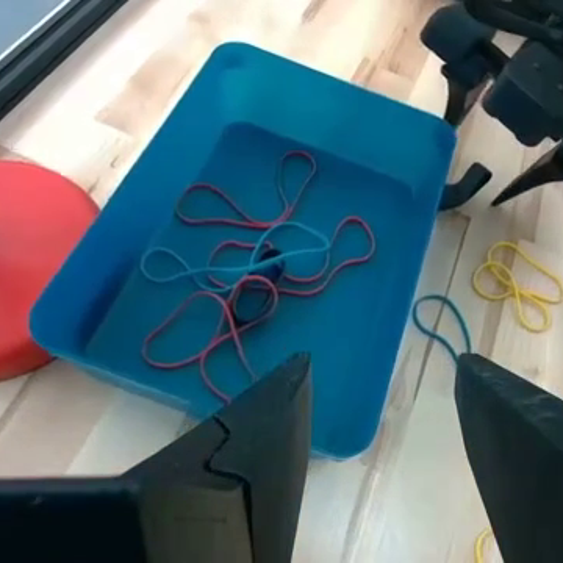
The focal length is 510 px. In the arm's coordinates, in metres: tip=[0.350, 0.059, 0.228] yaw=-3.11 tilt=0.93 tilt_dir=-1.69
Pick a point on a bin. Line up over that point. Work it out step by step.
Bin: at (174, 235)
Spot straight below the gripper: (282, 518)
Error right in the image: about -0.091 m
Error up in the image: about 0.182 m
Image right, in the arm's axes = (cos(yaw), sin(yaw)) = (cos(-3.11), sin(-3.11)) = (-1.000, -0.032)
Image up, in the arm's axes = (-sin(yaw), cos(yaw)) = (0.032, -1.000)
Move = error right * image right + error up * image up = -0.091 * (-1.000, -0.032) + 0.182 * (0.032, -1.000) = (0.097, -0.179) m
Goal = tip + move = (0.350, 0.059) + (0.097, -0.179) = (0.447, -0.120) m
Length of the move = sqrt(0.097^2 + (-0.179)^2) = 0.204 m
Lined up before moving (within 0.02 m)? 0.204 >= 0.02, so no
